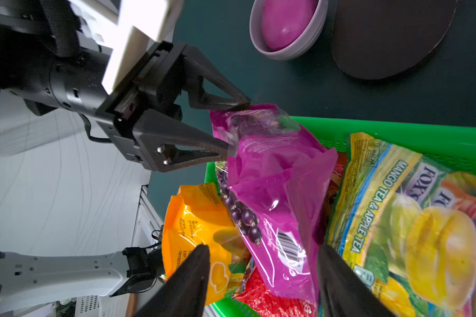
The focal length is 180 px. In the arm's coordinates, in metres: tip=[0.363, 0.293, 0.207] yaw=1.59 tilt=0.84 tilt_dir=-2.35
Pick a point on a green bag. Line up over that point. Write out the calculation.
Green bag: at (398, 219)
Going straight down, the gripper lands at: (290, 238)
Gap right in the picture ≈ 0.059 m
Gap up in the picture ≈ 0.011 m
Picture right, in the arm's axes = (cos(yaw), sin(yaw)) = (cos(1.59), sin(1.59)) = (-0.019, 1.000)
Picture up, in the arm's axes = (-sin(yaw), cos(yaw)) = (-1.000, -0.019)
Move = gap right × picture right + gap up × picture up = 0.059 × (-0.019, 1.000) + 0.011 × (-1.000, -0.019) = (-0.012, 0.059) m
New position = tip + move = (0.363, 0.293) + (-0.012, 0.059) = (0.351, 0.352) m
Distance to move = √((-0.012)² + 0.059²) = 0.060 m
Lined up before the move (within 0.02 m)? 0.060 ≥ 0.02, so no
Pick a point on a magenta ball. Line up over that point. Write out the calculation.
Magenta ball: at (285, 24)
Going straight down, the gripper lands at: (290, 238)
Gap right in the picture ≈ -0.052 m
Gap up in the picture ≈ 0.232 m
Picture right, in the arm's axes = (cos(yaw), sin(yaw)) = (cos(1.59), sin(1.59)) = (-0.019, 1.000)
Picture up, in the arm's axes = (-sin(yaw), cos(yaw)) = (-1.000, -0.019)
Move = gap right × picture right + gap up × picture up = -0.052 × (-0.019, 1.000) + 0.232 × (-1.000, -0.019) = (-0.231, -0.056) m
New position = tip + move = (0.363, 0.293) + (-0.231, -0.056) = (0.132, 0.237) m
Distance to move = √((-0.231)² + (-0.056)²) = 0.238 m
Lined up before the move (within 0.02 m)? 0.238 ≥ 0.02, so no
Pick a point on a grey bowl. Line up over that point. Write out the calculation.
Grey bowl: at (313, 35)
Going straight down, the gripper lands at: (290, 238)
Gap right in the picture ≈ -0.022 m, ignoring height (the point only appears right of the landing spot because of the viewpoint)
Gap up in the picture ≈ 0.218 m
Picture right, in the arm's axes = (cos(yaw), sin(yaw)) = (cos(1.59), sin(1.59)) = (-0.019, 1.000)
Picture up, in the arm's axes = (-sin(yaw), cos(yaw)) = (-1.000, -0.019)
Move = gap right × picture right + gap up × picture up = -0.022 × (-0.019, 1.000) + 0.218 × (-1.000, -0.019) = (-0.218, -0.026) m
New position = tip + move = (0.363, 0.293) + (-0.218, -0.026) = (0.145, 0.267) m
Distance to move = √((-0.218)² + (-0.026)²) = 0.220 m
Lined up before the move (within 0.02 m)? 0.220 ≥ 0.02, so no
